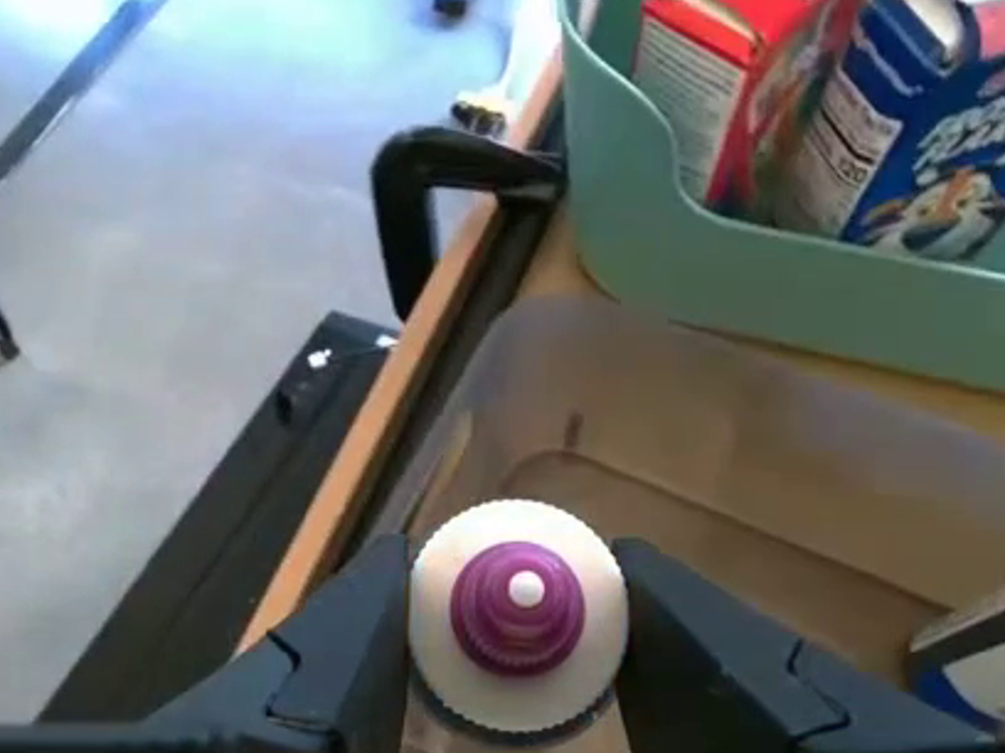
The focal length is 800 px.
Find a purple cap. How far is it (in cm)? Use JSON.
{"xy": [518, 633], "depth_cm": 9.0}
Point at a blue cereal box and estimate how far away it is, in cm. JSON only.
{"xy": [984, 65], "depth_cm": 21.0}
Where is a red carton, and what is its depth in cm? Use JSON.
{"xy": [745, 40], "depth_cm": 22.4}
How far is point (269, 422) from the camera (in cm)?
71.0
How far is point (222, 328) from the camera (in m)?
1.399
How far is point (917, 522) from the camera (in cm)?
27.6
